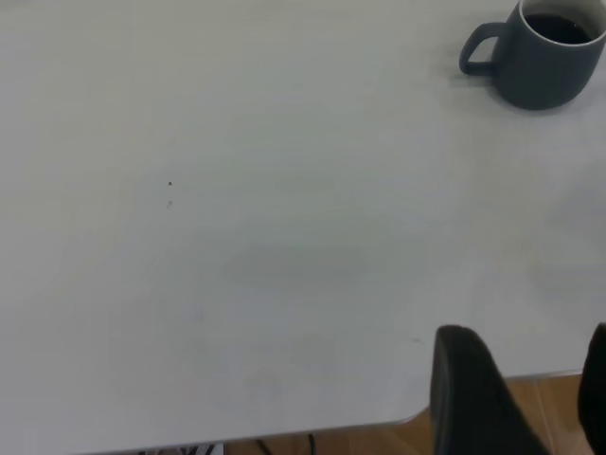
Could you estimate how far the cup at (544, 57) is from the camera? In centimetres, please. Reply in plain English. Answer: In camera coordinates, the cup at (544, 57) has a depth of 51.6 centimetres.
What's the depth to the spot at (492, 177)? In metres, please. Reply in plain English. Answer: The camera is separated from the spot at (492, 177) by 0.540 metres.
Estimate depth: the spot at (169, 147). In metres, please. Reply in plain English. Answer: The spot at (169, 147) lies at roughly 0.563 metres from the camera.
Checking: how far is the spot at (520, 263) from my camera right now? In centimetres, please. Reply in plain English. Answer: The depth of the spot at (520, 263) is 50.3 centimetres.
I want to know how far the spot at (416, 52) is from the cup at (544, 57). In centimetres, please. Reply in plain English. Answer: The cup at (544, 57) lies at a distance from the spot at (416, 52) of about 13.6 centimetres.
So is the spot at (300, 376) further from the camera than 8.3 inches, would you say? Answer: Yes.
